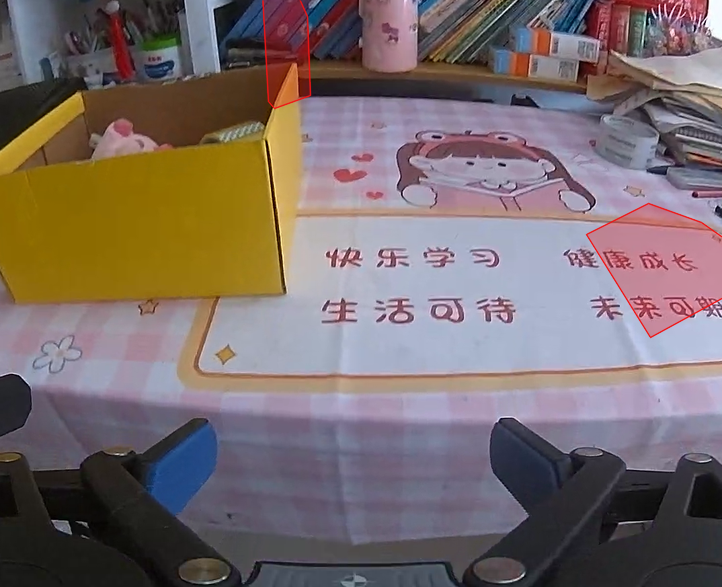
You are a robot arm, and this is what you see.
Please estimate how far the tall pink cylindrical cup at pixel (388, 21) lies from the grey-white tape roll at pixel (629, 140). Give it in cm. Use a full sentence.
The distance of the tall pink cylindrical cup at pixel (388, 21) from the grey-white tape roll at pixel (629, 140) is about 37.2 centimetres.
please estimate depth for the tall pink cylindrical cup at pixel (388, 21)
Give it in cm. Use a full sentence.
The distance between the lens and the tall pink cylindrical cup at pixel (388, 21) is 64.9 centimetres.
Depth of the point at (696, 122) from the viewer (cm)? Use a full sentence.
The camera is separated from the point at (696, 122) by 52.9 centimetres.
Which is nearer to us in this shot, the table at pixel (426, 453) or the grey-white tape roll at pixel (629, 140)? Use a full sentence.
Of the table at pixel (426, 453) and the grey-white tape roll at pixel (629, 140), nearest the camera position is the table.
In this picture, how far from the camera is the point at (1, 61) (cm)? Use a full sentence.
Seen from the camera, the point at (1, 61) lies at a depth of 75.4 centimetres.
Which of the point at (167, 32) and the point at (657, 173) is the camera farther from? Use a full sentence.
Of the point at (167, 32) and the point at (657, 173), the camera is farther from the point at (167, 32).
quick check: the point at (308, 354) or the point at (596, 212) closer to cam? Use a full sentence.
Comparing the point at (308, 354) and the point at (596, 212), the smaller distance from the camera belongs to the point at (308, 354).
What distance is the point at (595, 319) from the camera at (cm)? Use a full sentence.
The point at (595, 319) appears at a camera distance of 32.9 centimetres.
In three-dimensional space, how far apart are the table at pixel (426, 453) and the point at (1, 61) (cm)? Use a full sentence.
The table at pixel (426, 453) and the point at (1, 61) are 107.7 centimetres apart.
